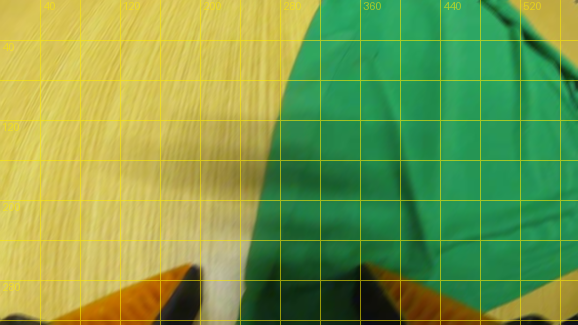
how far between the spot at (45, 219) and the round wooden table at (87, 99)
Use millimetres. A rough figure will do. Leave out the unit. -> 92
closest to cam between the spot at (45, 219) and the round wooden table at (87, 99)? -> spot at (45, 219)
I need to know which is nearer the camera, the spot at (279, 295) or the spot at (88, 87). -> spot at (279, 295)
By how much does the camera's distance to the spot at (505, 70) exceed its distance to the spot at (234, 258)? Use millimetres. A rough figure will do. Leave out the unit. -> 51
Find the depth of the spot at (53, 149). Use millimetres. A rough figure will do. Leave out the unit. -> 143
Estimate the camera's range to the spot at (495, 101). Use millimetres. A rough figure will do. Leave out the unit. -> 173
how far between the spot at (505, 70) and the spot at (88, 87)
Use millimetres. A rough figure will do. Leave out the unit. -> 321
